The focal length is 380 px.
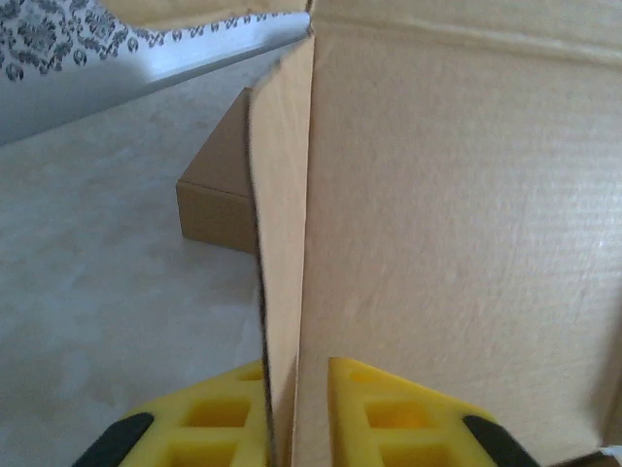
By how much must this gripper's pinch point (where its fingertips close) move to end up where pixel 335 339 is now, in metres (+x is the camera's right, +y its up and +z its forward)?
(0.008, 0.007, 0.009)

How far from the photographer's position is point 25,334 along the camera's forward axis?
0.711ft

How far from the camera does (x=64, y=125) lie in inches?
14.13

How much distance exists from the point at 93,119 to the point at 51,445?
11.78 inches

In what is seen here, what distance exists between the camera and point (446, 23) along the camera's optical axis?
85 mm

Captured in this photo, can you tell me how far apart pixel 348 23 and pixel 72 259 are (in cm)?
25.0

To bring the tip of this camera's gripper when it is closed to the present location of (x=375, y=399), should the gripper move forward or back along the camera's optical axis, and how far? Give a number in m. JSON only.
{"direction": "back", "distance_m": 0.023}

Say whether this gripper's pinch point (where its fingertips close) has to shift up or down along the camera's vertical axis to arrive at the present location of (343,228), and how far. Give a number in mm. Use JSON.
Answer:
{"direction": "up", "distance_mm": 36}

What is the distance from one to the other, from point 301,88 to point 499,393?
0.12m

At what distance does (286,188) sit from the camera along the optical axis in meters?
0.08

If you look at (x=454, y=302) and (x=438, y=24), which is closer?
(x=438, y=24)

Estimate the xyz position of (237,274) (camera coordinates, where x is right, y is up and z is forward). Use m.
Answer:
(-0.047, -0.027, 0.269)

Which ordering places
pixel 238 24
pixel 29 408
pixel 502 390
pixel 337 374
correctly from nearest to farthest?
pixel 337 374 → pixel 502 390 → pixel 29 408 → pixel 238 24

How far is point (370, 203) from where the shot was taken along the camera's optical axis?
3.72 inches

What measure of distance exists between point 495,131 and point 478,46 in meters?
0.02

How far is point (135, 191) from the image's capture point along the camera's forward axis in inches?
12.22

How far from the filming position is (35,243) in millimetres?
260

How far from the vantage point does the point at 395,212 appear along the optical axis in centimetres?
9.7

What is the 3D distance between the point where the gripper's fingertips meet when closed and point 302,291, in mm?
21

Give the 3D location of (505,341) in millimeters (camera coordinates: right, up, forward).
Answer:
(64, -33, 121)

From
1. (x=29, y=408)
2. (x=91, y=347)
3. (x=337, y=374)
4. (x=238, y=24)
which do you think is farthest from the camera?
(x=238, y=24)

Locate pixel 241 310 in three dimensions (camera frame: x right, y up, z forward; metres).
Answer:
(-0.041, -0.048, 0.250)

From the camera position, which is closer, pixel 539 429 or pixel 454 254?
pixel 454 254

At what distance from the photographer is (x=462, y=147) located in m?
0.10

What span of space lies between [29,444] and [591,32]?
268 mm

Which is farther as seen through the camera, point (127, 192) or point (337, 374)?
point (127, 192)

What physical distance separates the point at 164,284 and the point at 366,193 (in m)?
0.20
